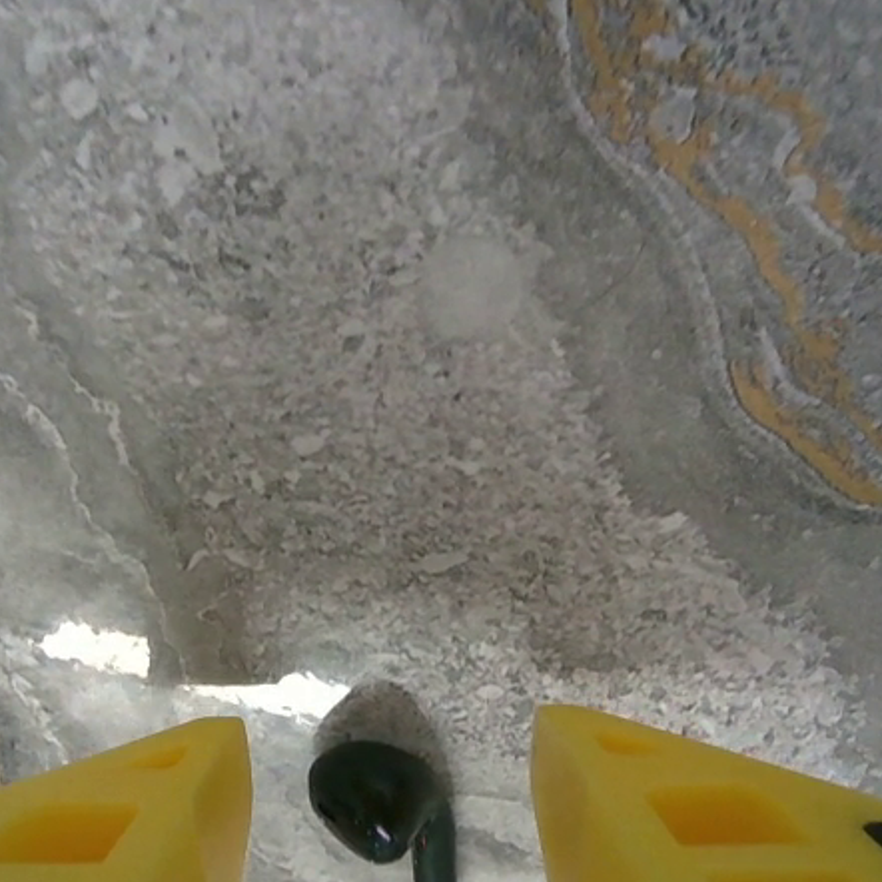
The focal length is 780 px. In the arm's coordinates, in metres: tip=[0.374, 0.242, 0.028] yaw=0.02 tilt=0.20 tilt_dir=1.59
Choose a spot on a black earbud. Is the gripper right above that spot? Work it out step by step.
Black earbud: at (376, 795)
Spot straight below the gripper: (389, 691)
Gap right in the picture ≈ -0.002 m
Gap up in the picture ≈ -0.009 m
Picture right, in the arm's axes = (cos(yaw), sin(yaw)) = (cos(0.02), sin(0.02)) = (1.000, 0.020)
Picture up, in the arm's axes = (-sin(yaw), cos(yaw)) = (-0.020, 1.000)
Move = gap right × picture right + gap up × picture up = -0.002 × (1.000, 0.020) + (-0.009) × (-0.020, 1.000) = (-0.002, -0.009) m
Target = tip + move = (0.374, 0.242) + (-0.002, -0.009) = (0.372, 0.233) m
Distance to move = √((-0.002)² + (-0.009)²) = 0.009 m
Lined up (within 0.02 m)? 0.009 < 0.02, so yes
